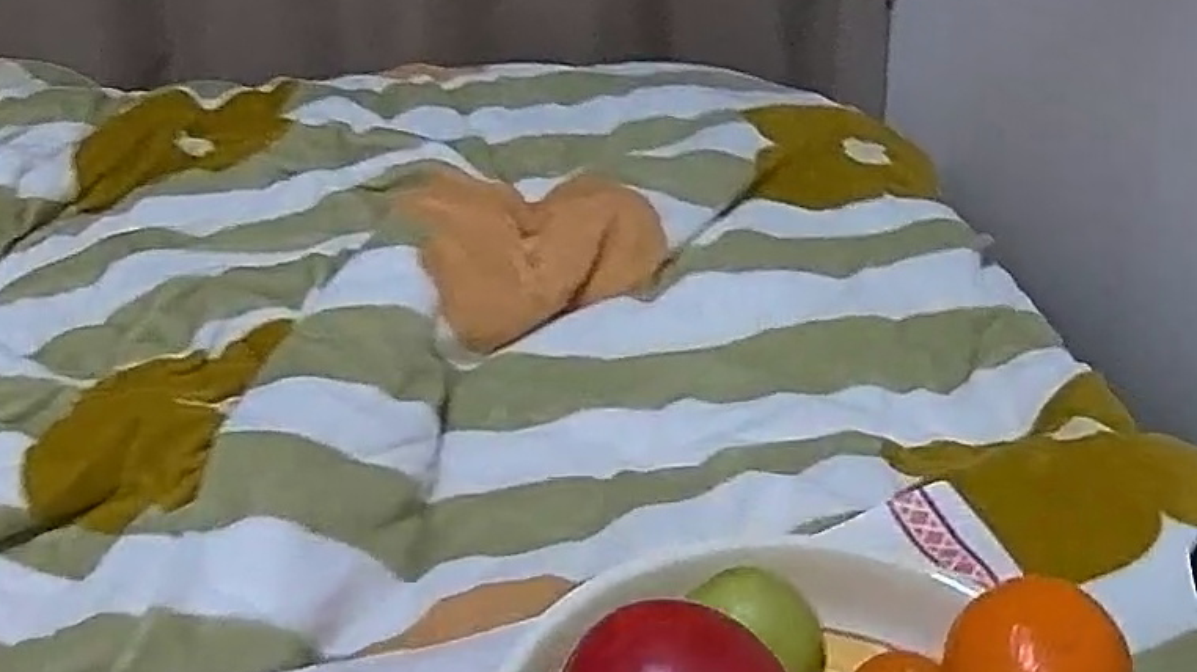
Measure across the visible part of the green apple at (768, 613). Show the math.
Physical size: about 4.2 cm
Endpoints: (717, 573), (824, 658)
Size in the image = sqrt((824 - 717)^2 + (658 - 573)^2) = 137 px
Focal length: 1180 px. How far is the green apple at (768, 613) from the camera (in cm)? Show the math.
Depth = focal length * physical size / size in the image = 1180 * 4.2 / 137 = 36.2 cm
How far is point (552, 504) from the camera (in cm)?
73.6
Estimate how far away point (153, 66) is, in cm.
127.9
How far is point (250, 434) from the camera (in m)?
0.68
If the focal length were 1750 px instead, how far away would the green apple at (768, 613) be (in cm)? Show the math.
Depth = focal length * physical size / size in the image = 1750 * 4.2 / 137 = 53.6 cm
